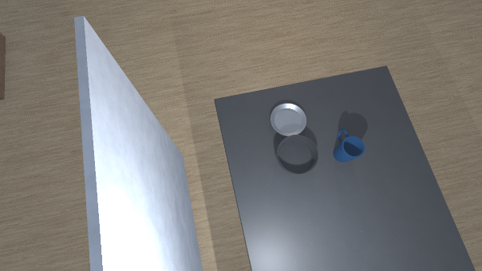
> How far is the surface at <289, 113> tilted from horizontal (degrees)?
0 deg
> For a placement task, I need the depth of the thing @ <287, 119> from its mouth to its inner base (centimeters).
1.1 centimeters
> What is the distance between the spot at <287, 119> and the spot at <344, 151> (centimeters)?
23.6 centimeters
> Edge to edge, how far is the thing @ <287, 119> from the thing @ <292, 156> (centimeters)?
1.2 centimeters
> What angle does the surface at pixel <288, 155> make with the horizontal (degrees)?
0 deg
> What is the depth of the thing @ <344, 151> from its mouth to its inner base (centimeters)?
9.0 centimeters
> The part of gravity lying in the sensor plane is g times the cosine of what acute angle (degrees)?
70 deg
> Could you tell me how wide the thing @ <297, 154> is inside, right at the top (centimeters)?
13.9 centimeters
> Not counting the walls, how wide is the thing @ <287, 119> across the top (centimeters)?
13.2 centimeters
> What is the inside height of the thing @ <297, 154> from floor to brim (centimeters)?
4.7 centimeters
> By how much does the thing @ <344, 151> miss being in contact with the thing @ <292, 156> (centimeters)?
6.8 centimeters
